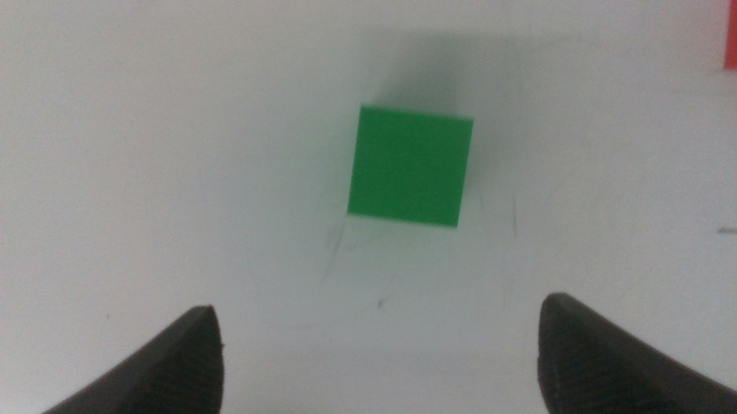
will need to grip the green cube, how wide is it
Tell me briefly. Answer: 4.9 centimetres
